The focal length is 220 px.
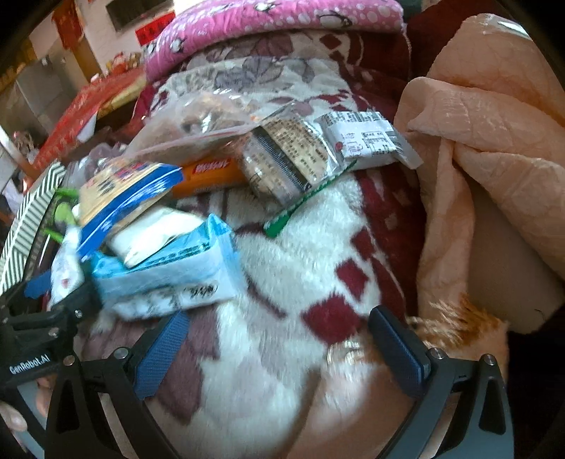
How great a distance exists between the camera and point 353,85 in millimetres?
255

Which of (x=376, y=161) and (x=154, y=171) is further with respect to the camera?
(x=376, y=161)

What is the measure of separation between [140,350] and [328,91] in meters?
0.34

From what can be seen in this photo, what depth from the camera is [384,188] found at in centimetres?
14.9

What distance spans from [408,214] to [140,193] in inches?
7.19

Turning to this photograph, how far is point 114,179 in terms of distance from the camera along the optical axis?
0.10m

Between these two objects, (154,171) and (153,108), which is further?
(153,108)

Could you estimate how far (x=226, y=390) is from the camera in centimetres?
9.2

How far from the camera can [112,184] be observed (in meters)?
0.10

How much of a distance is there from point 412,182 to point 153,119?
207 mm

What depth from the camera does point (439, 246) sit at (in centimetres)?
11.0

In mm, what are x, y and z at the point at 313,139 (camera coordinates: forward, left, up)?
(114, -20, 60)

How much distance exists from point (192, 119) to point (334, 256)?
0.380 feet

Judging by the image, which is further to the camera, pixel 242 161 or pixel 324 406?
pixel 242 161

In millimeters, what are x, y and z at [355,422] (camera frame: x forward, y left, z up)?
(65, -33, -77)

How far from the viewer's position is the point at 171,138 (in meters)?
0.10

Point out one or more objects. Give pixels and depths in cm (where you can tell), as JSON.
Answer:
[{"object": "small white packet", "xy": [367, 138], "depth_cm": 13.2}, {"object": "dark-printed packet", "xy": [282, 159], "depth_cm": 11.2}, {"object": "orange pack", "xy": [211, 173], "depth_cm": 13.4}, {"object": "light blue packet", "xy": [169, 268], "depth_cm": 8.5}, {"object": "peach blanket", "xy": [494, 141]}, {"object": "red-and-white floral blanket", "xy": [290, 282], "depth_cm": 11.5}]

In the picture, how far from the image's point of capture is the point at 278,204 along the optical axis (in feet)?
0.38
